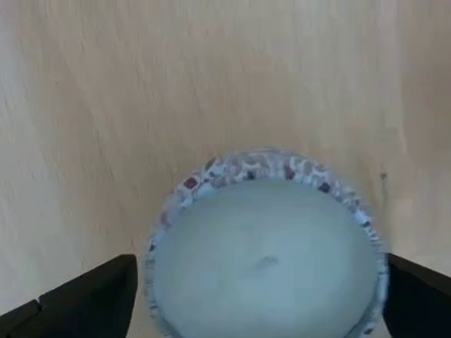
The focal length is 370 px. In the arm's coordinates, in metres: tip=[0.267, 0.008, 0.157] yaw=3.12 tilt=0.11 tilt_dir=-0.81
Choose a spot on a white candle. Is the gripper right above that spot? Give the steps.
White candle: pixel (266, 268)
Where the gripper would land: (253, 267)
Error right in the image ≈ 0.003 m
Error up in the image ≈ 0.007 m
Image right, in the arm's axes = (cos(yaw), sin(yaw)) = (cos(3.12), sin(3.12)) = (-1.000, 0.022)
Image up, in the arm's axes = (-sin(yaw), cos(yaw)) = (-0.022, -1.000)
Move = error right · image right + error up · image up = 0.003 · (-1.000, 0.022) + 0.007 · (-0.022, -1.000) = (-0.003, -0.007) m
Target = tip + move = (0.267, 0.008) + (-0.003, -0.007) = (0.264, 0.001) m
Length of the move = √((-0.003)² + (-0.007)²) = 0.008 m
Lined up (within 0.02 m)? 0.008 < 0.02, so yes
